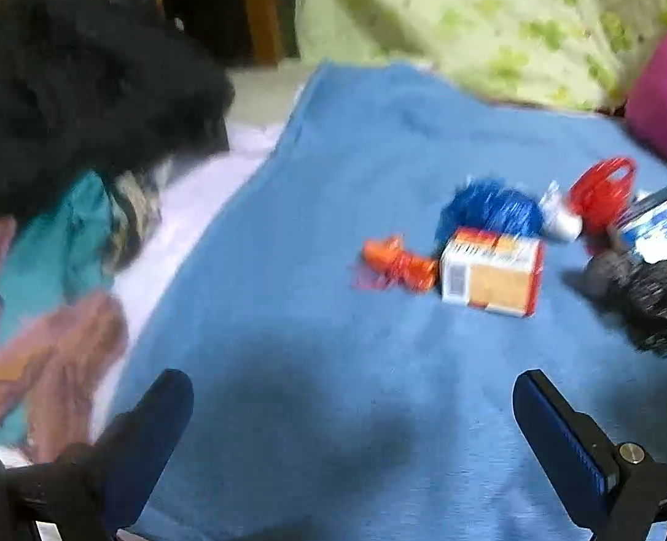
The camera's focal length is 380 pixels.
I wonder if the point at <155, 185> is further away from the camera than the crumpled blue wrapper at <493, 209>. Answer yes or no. yes
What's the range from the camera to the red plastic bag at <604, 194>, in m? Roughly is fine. Depth: 0.29 metres.
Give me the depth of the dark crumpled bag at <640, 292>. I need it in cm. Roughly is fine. 22 centimetres or so.
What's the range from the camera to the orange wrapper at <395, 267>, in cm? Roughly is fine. 33 centimetres or so.
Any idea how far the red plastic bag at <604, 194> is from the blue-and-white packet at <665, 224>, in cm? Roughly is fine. 7 centimetres or so.
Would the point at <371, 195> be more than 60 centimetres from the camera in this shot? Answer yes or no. no
